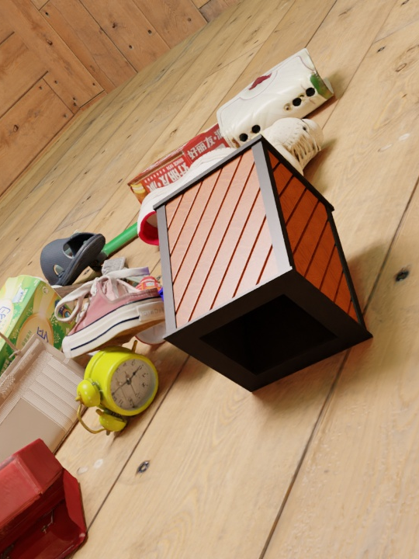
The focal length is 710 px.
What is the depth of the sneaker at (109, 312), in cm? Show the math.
Opposite edges: (54, 316), (159, 285)
Actual size across the line of sight ≈ 13.9 cm
Size in the image = √((159 − 54)² + (316 − 285)²) = 109 px
Depth = focal length × actual size / size in the image = 710 × 13.9 / 109 = 90.5 cm
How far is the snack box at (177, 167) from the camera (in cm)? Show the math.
Opposite edges: (132, 192), (221, 134)
Actual size across the line of sight ≈ 21.1 cm
Size in the image = √((221 − 132)² + (192 − 134)²) = 106 px
Depth = focal length × actual size / size in the image = 710 × 21.1 / 106 = 141.3 cm
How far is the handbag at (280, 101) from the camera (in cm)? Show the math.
Opposite edges: (220, 134), (317, 71)
Actual size across the line of sight ≈ 20.9 cm
Size in the image = √((317 − 220)² + (134 − 71)²) = 116 px
Depth = focal length × actual size / size in the image = 710 × 20.9 / 116 = 127.9 cm
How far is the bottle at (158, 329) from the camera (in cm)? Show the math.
Opposite edges: (152, 276), (150, 346)
Actual size across the line of sight ≈ 10.0 cm
Size in the image = √((152 − 150)² + (346 − 276)²) = 70 px
Depth = focal length × actual size / size in the image = 710 × 10.0 / 70 = 101.4 cm
